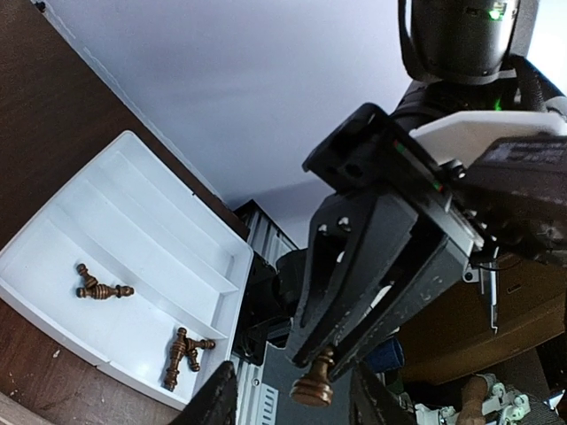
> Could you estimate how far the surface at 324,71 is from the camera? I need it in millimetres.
446
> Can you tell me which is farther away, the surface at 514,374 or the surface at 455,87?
surface at 514,374
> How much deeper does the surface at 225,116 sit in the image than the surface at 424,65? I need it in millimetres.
370
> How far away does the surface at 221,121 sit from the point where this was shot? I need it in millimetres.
510
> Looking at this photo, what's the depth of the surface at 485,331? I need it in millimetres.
2135
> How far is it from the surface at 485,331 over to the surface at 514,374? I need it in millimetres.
1218
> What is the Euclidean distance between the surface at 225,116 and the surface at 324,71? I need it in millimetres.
191
